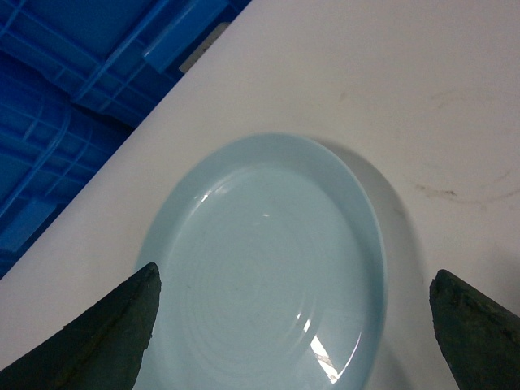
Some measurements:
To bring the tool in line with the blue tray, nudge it left.
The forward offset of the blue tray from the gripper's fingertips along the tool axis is 6.7 centimeters.
